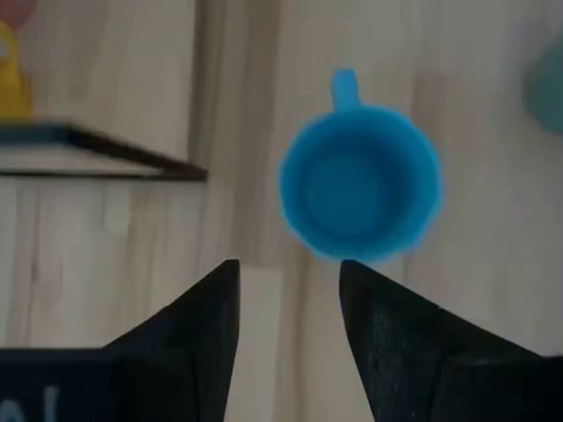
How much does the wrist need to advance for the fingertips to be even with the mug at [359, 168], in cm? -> 18.7 cm
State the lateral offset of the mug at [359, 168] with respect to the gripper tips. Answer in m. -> right by 0.063 m
